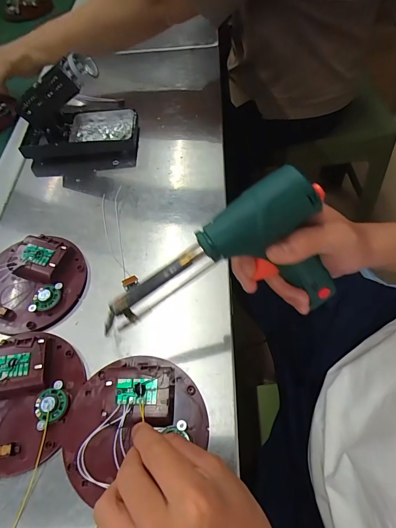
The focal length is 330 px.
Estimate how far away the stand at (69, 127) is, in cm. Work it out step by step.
Edges: (17, 114), (137, 114)
Actual span ≈ 17.2 cm
Span in the image = 137 - 17 = 120 px
Distance = focal length × actual span / span in the image = 330 × 17.2 / 120 = 47.3 cm
